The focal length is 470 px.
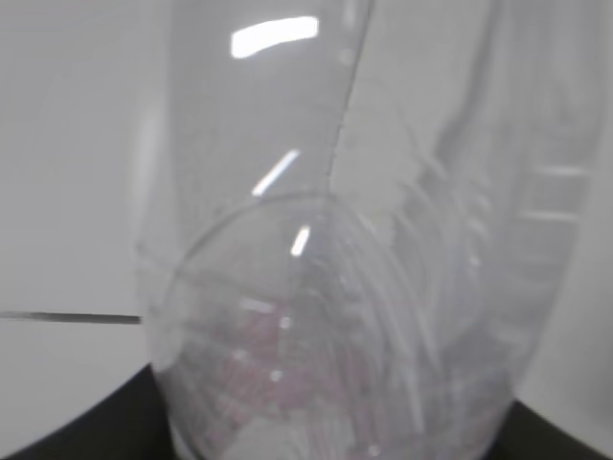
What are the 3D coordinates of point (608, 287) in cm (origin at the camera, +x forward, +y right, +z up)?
(27.0, 17.2, -4.2)

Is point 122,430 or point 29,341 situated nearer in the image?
point 122,430

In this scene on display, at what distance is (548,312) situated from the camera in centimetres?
31.6

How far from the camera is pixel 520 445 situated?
69 millimetres

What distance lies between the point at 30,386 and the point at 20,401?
0.013 m

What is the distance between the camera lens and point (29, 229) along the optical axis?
0.315m

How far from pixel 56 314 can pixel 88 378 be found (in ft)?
0.171

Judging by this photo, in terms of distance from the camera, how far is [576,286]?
11.59 inches

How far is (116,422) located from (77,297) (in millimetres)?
291

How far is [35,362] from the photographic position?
33.6 centimetres

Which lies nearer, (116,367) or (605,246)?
(605,246)

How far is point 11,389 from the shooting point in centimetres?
33.7

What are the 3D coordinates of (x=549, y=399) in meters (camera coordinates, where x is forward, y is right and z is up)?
(0.307, 0.157, -0.119)

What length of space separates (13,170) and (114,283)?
97 millimetres

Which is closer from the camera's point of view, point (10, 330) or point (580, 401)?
point (580, 401)

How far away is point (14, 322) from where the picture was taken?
32.9cm

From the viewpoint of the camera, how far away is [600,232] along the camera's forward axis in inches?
11.03

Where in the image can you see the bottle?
[335, 288]
